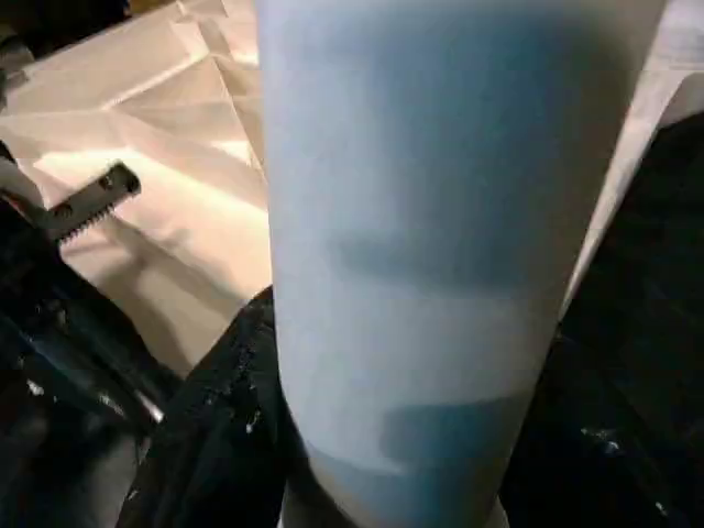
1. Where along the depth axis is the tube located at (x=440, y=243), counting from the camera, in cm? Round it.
approximately 5 centimetres
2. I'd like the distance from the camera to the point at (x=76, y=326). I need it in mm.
approximately 186 millimetres
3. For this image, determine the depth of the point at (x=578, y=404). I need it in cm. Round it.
approximately 6 centimetres
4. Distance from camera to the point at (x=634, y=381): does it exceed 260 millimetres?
no
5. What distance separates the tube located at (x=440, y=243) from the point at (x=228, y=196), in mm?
approximately 353 millimetres
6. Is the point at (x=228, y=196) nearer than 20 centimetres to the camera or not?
no
